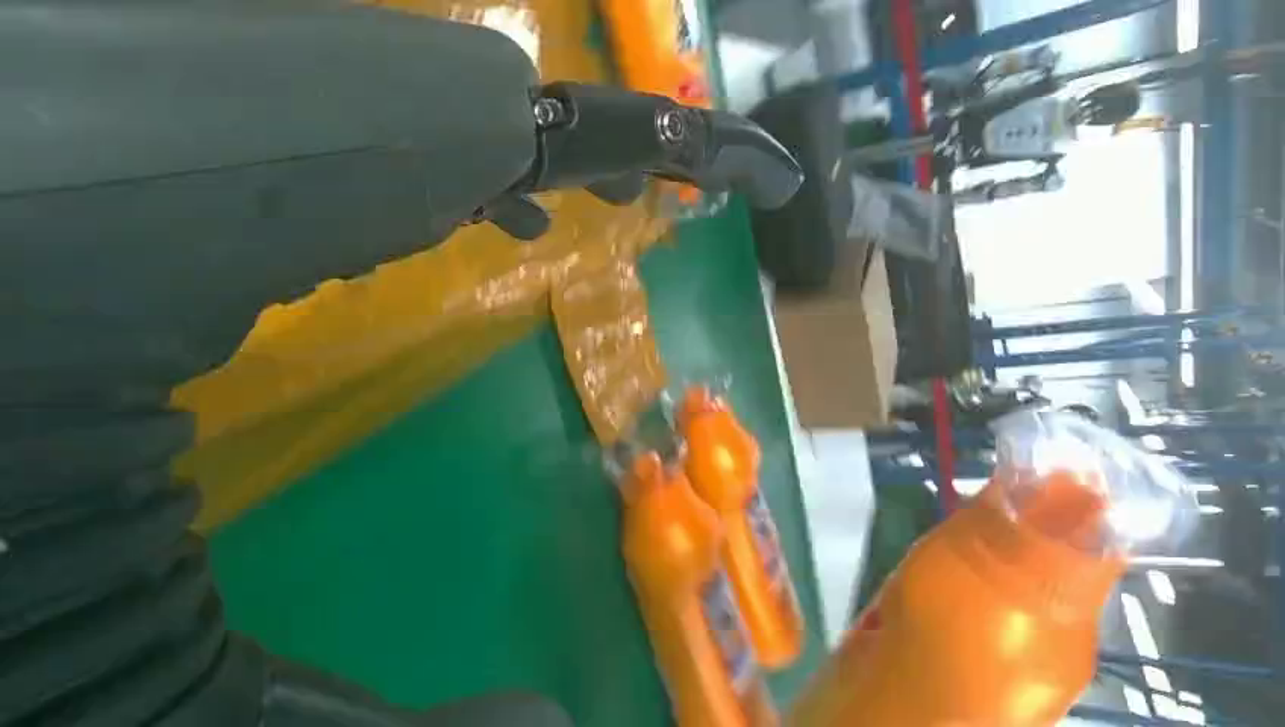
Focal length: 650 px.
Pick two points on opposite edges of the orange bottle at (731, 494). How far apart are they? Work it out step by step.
Actual span ≈ 25.8 cm
Opposite edges: (704, 388), (777, 668)
Apparent span = √((777 - 704)² + (668 - 388)²) = 289 px
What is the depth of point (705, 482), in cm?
51.2
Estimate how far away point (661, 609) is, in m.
0.44
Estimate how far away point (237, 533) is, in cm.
24.3
